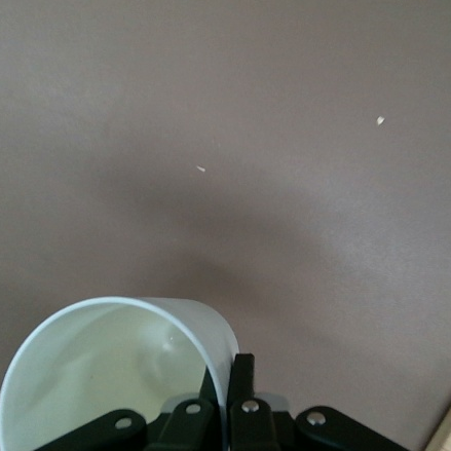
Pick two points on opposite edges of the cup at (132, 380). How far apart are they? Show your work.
Real size ≈ 7.3 cm
Edge pixels: (5, 379), (229, 382)
Size in pixels = √((229 − 5)² + (382 − 379)²) = 224 px
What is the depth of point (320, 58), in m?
0.273
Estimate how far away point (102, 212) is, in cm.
28.6
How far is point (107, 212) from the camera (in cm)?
28.5
